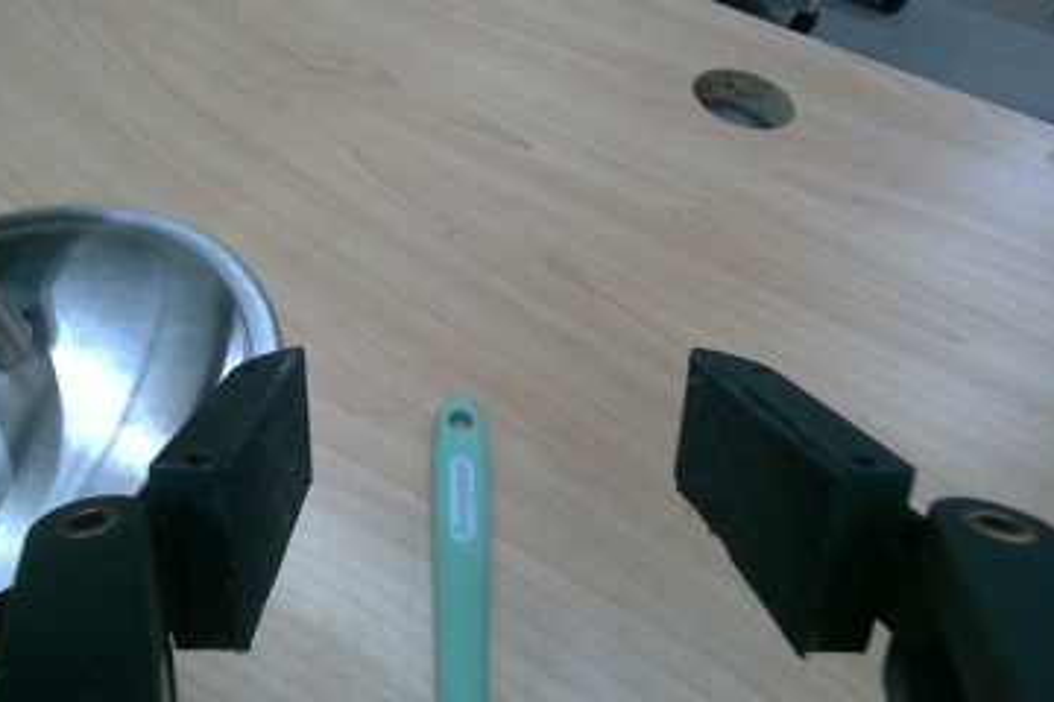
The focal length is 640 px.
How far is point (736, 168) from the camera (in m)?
0.277
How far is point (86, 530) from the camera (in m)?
0.066
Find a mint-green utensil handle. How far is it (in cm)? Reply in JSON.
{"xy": [461, 469], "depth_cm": 17.7}
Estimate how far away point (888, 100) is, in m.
0.320
